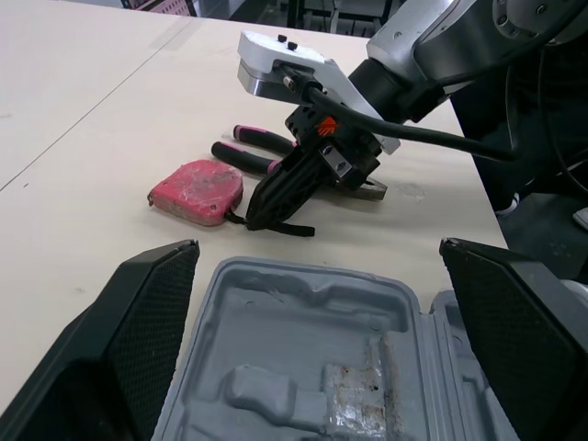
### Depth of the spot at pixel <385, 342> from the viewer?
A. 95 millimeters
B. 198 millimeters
B.

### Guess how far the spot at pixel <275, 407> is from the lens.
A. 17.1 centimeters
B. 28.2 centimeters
A.

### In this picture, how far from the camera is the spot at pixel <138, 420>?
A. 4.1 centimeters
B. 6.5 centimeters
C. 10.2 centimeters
B.

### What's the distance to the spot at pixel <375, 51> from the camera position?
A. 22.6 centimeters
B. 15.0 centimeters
A.

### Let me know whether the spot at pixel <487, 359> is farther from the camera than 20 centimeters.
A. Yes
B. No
B.

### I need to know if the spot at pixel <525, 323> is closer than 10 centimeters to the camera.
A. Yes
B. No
A.

